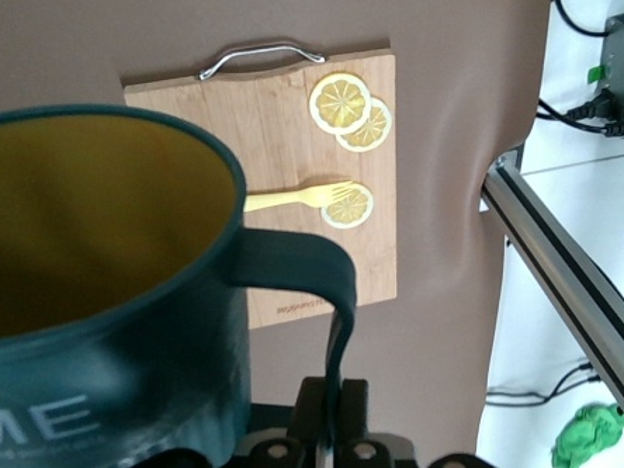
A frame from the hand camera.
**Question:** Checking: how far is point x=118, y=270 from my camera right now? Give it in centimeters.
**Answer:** 17.6

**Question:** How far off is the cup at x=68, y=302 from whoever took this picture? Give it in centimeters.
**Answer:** 17.6

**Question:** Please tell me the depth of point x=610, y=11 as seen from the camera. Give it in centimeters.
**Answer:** 51.8

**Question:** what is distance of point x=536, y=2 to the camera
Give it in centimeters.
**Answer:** 48.4

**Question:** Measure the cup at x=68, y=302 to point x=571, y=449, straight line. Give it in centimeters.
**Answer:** 120.5

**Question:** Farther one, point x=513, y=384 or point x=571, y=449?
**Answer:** point x=571, y=449

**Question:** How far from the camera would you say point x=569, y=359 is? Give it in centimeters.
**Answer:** 92.4

